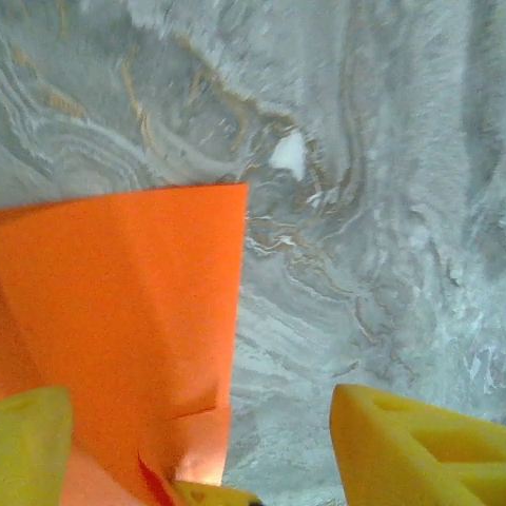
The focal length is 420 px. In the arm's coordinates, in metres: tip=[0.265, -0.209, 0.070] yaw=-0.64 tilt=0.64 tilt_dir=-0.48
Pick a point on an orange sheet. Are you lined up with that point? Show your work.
Orange sheet: at (102, 297)
Going straight down, the gripper lands at: (95, 310)
Error right in the image ≈ 0.003 m
Error up in the image ≈ 0.005 m
Image right, in the arm's axes = (cos(yaw), sin(yaw)) = (cos(-0.64), sin(-0.64)) = (0.802, -0.597)
Image up, in the arm's axes = (-sin(yaw), cos(yaw)) = (0.597, 0.802)
Move = error right * image right + error up * image up = 0.003 * (0.802, -0.597) + 0.005 * (0.597, 0.802) = (0.005, 0.002) m
New position = tip + move = (0.265, -0.209) + (0.005, 0.002) = (0.270, -0.207) m
Length of the move = sqrt(0.005^2 + 0.002^2) = 0.005 m
Lined up (within 0.02 m)? 0.005 < 0.02, so yes
